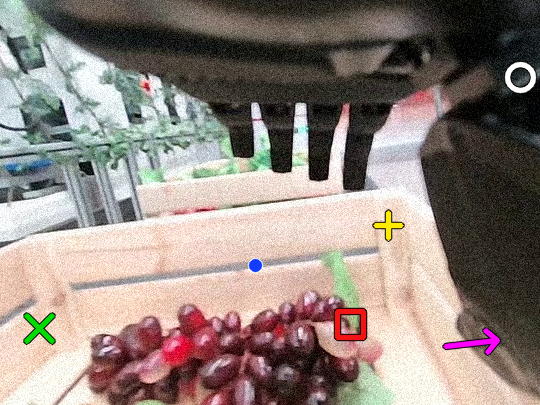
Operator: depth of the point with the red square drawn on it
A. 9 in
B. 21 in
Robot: A. 9 in
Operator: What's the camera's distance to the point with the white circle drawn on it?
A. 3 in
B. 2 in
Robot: B. 2 in
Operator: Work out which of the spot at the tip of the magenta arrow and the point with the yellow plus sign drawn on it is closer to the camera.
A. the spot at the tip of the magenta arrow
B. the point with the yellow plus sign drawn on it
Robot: A. the spot at the tip of the magenta arrow
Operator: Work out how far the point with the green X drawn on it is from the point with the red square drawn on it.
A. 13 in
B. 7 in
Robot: A. 13 in
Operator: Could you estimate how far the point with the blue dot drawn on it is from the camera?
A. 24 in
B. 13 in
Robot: B. 13 in
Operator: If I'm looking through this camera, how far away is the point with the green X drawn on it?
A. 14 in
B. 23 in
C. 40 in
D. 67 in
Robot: A. 14 in
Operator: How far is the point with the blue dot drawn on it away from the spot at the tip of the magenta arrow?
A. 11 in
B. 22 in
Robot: A. 11 in
